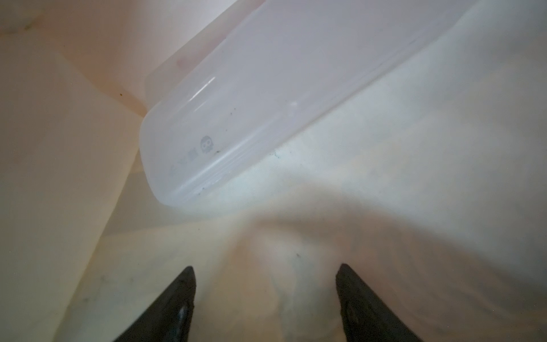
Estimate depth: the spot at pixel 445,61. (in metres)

0.109 m.

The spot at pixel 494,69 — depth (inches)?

3.9 in.

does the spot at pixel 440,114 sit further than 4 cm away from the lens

Yes.

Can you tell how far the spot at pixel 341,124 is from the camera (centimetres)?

12.5 cm.

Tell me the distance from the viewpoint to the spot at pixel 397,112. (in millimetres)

113 mm.

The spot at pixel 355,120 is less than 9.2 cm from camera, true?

No.

